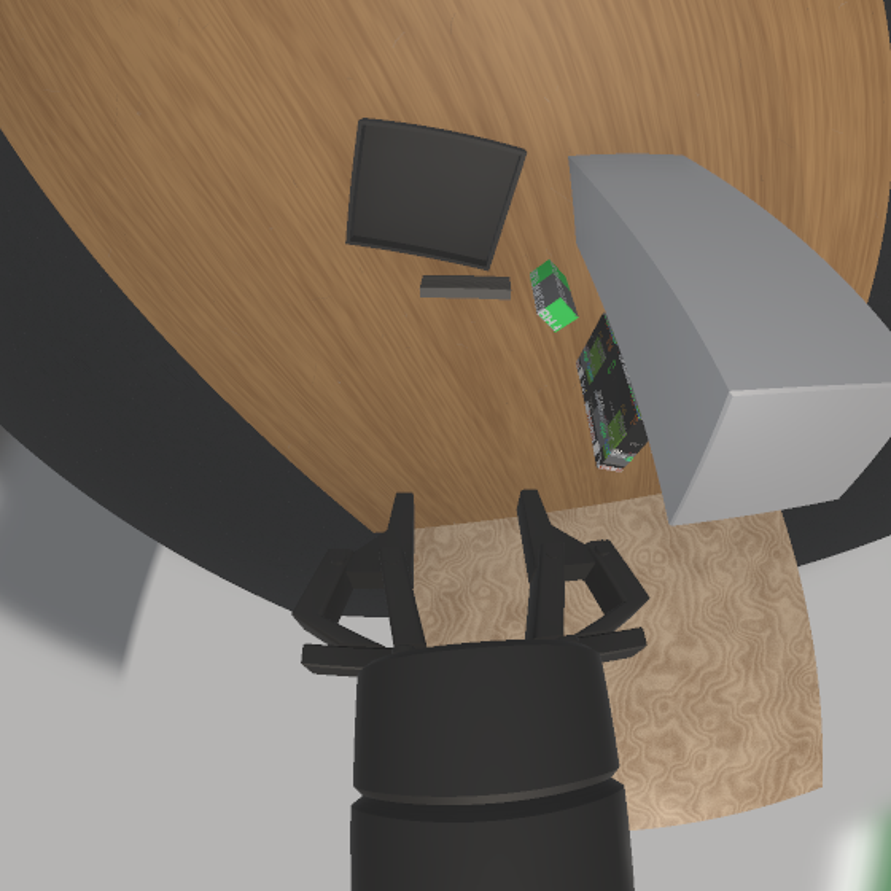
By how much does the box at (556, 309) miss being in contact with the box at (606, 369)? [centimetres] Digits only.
4.4
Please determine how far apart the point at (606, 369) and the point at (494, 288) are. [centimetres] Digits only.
9.7
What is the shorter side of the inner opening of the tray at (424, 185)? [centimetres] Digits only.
8.1
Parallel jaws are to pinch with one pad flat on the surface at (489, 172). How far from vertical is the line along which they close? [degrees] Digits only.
0
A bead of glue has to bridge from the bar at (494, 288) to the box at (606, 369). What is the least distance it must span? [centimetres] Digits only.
7.6
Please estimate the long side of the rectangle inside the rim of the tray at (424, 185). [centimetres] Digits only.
9.3
